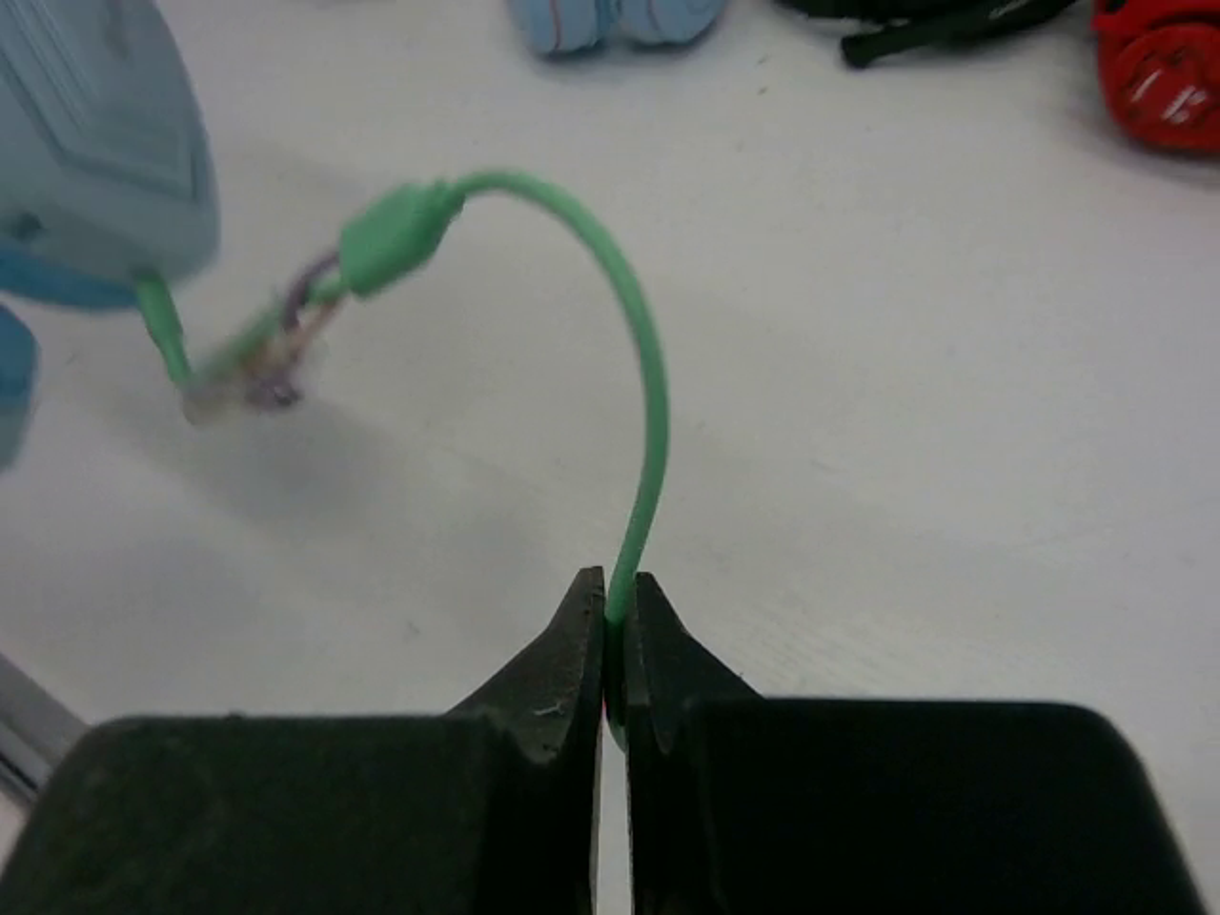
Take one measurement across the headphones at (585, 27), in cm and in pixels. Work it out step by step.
Physical size ~ 12.0 cm
Opposite edges: (517, 27), (710, 27)
Apparent size = 710 - 517 = 193 px
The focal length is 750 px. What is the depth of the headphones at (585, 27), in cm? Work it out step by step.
Depth = focal length * physical size / apparent size = 750 * 12.0 / 193 = 46.6 cm
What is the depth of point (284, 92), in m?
0.530
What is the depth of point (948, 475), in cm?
33.7
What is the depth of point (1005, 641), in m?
0.304
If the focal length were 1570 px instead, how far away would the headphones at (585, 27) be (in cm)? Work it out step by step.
Depth = focal length * physical size / apparent size = 1570 * 12.0 / 193 = 97.6 cm
